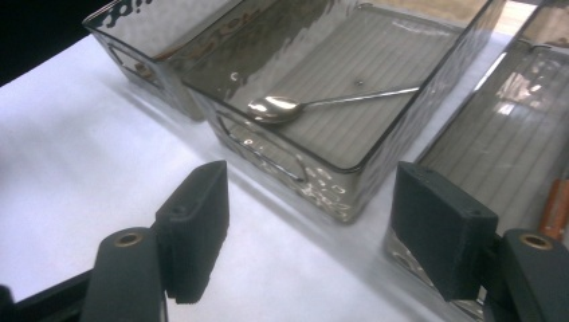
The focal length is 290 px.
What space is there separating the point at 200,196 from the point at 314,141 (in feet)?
0.620

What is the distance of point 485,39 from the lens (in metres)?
0.266

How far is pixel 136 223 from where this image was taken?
245 mm

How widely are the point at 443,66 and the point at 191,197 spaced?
178 mm

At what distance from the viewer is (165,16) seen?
1.207 feet

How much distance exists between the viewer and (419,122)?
0.214 m

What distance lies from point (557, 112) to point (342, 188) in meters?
0.204

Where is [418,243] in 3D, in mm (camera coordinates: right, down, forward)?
(39, 24, 85)

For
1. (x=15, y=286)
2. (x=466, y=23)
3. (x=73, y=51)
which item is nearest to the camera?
(x=15, y=286)

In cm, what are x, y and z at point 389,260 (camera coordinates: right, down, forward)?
(7.1, 6.7, 19.4)

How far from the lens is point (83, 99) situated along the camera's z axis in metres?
0.355

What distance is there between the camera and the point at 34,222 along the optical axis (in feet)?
0.869

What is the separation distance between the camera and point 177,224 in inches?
2.59

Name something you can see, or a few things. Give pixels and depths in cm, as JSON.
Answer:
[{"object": "spoon", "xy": [282, 108], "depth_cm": 26.5}]

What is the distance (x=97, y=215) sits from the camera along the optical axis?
25.7 centimetres

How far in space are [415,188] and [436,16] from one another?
1.029 ft

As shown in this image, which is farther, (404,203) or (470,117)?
(470,117)

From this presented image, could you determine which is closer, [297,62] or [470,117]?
[470,117]
